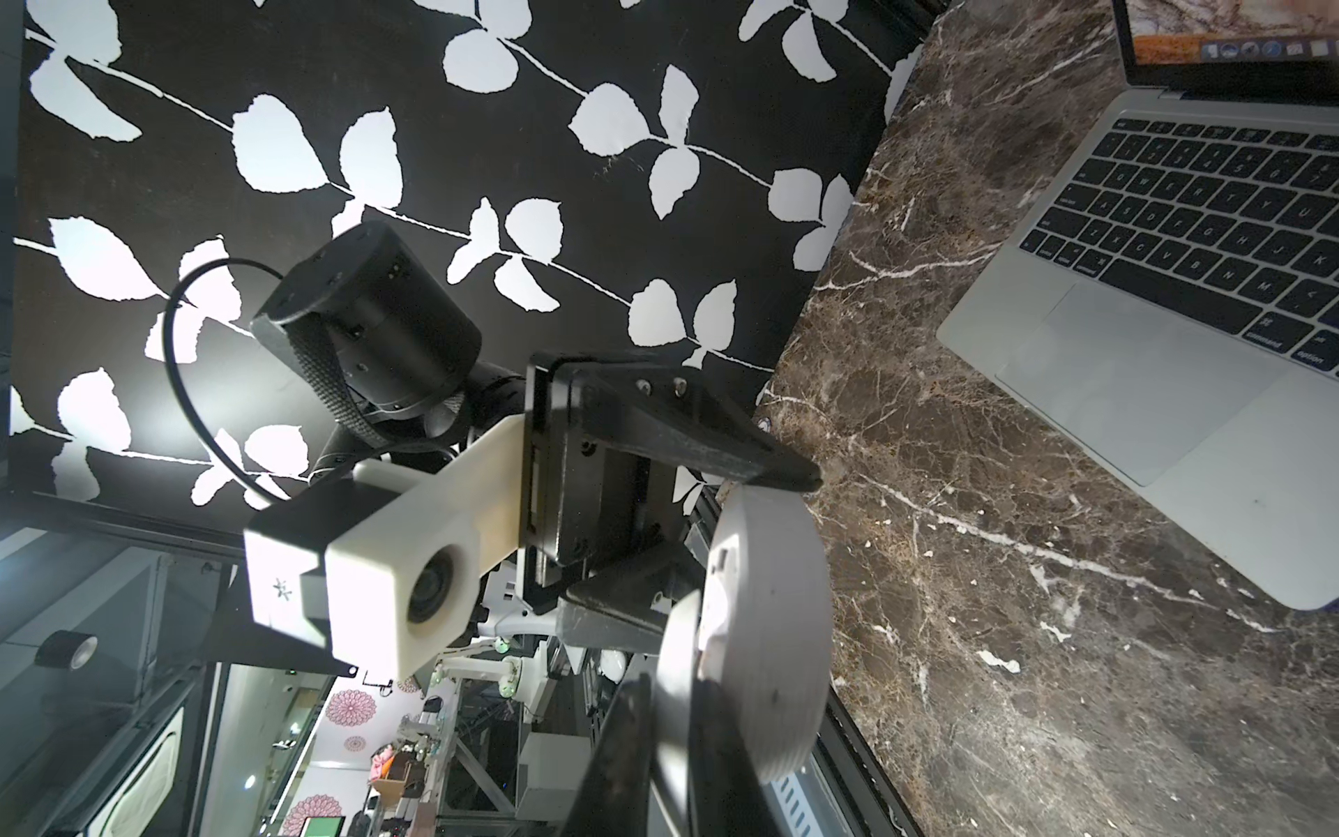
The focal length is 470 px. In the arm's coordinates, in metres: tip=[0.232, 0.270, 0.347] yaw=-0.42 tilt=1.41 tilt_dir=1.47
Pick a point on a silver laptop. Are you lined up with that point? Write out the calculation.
Silver laptop: pixel (1160, 305)
Where the gripper would land, going straight down: (666, 698)
Error right in the picture ≈ 0.092 m
Error up in the picture ≈ 0.244 m
Picture right, in the arm's axes = (cos(yaw), sin(yaw)) = (cos(-0.42), sin(-0.42)) = (0.913, -0.408)
Picture up, in the arm's axes = (-sin(yaw), cos(yaw)) = (0.408, 0.913)
Move = error right · picture right + error up · picture up = 0.092 · (0.913, -0.408) + 0.244 · (0.408, 0.913) = (0.184, 0.185) m
New position = tip + move = (0.232, 0.270) + (0.184, 0.185) = (0.416, 0.455) m
Distance to move = √(0.184² + 0.185²) = 0.261 m
Lined up (within 0.02 m)? 0.261 ≥ 0.02, so no
